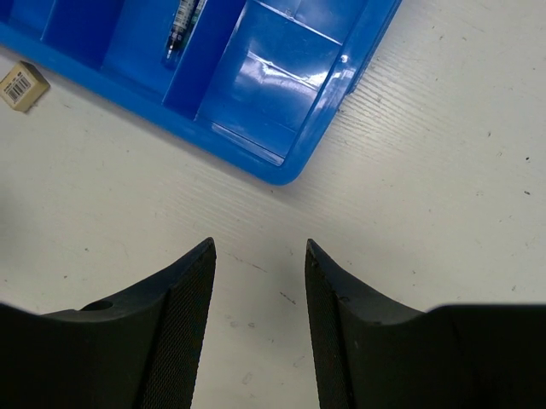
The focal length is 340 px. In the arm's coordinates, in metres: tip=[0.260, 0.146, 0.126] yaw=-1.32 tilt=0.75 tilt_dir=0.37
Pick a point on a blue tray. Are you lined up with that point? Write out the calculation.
Blue tray: at (268, 68)
Spot straight below the gripper: (282, 210)
Offset right in the picture ≈ -0.011 m
Offset up in the picture ≈ 0.105 m
Picture right, in the arm's axes = (cos(yaw), sin(yaw)) = (cos(-1.32), sin(-1.32)) = (0.248, -0.969)
Picture up, in the arm's axes = (-sin(yaw), cos(yaw)) = (0.969, 0.248)
Move = offset right × picture right + offset up × picture up = -0.011 × (0.248, -0.969) + 0.105 × (0.969, 0.248) = (0.099, 0.037) m
Target = tip + move = (0.260, 0.146) + (0.099, 0.037) = (0.359, 0.183) m
Distance to move = √(0.099² + 0.037²) = 0.106 m
Lined up (within 0.02 m)? 0.106 ≥ 0.02, so no
